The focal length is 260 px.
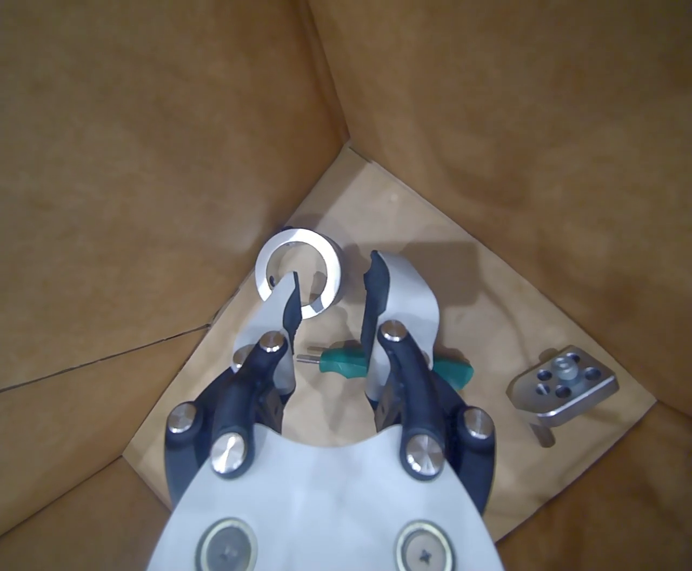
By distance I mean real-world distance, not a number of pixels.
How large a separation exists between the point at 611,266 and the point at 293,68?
120 millimetres

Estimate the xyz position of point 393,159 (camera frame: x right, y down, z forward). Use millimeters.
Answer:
(26, -56, 126)

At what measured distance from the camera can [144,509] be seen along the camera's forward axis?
177 millimetres

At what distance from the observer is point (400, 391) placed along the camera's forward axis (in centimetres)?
7.2

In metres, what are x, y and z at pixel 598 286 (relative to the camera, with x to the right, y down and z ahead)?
(0.095, 0.005, 0.088)

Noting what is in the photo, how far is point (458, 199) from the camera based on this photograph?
11.4 cm

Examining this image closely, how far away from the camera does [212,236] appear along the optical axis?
4.37 inches

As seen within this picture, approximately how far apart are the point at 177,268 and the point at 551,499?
0.762ft

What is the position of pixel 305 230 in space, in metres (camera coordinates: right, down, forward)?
(-0.019, -0.023, 0.142)

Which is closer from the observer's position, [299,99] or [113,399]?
[299,99]

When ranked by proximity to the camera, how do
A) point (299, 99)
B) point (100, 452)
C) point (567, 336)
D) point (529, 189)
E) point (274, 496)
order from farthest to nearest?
point (100, 452) → point (567, 336) → point (299, 99) → point (529, 189) → point (274, 496)

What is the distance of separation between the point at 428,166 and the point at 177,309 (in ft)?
0.446

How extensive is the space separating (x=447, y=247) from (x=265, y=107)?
0.110m

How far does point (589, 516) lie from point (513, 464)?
0.044 m

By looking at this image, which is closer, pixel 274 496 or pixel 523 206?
pixel 274 496

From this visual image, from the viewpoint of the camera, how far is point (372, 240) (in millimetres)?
150

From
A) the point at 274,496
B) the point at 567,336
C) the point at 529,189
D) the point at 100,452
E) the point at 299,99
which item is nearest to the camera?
the point at 274,496

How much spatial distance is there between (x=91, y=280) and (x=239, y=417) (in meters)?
0.063

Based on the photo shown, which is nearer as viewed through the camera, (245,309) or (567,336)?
(567,336)

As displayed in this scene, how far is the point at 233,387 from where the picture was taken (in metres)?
0.070

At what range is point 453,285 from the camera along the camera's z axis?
14.1cm

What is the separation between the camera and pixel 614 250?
6.7 centimetres

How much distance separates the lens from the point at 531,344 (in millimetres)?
133
